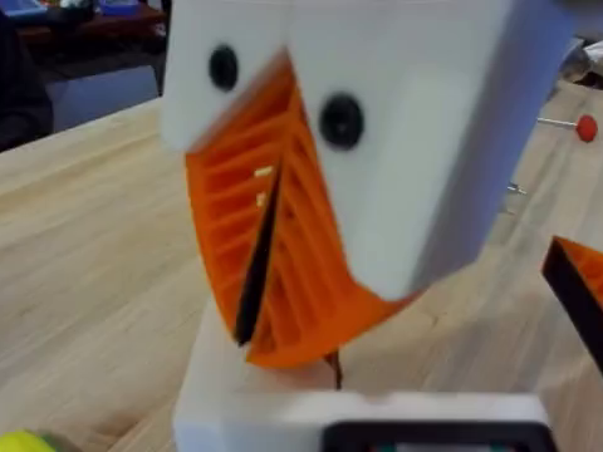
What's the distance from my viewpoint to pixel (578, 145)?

around 632 millimeters

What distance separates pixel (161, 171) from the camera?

around 544 millimeters

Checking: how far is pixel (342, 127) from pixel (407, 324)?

around 297 millimeters

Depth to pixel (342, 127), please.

around 97 millimeters

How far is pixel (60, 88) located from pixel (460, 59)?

around 1583 millimeters

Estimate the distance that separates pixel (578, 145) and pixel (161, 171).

around 568 millimeters

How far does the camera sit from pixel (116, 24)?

around 1447 millimeters

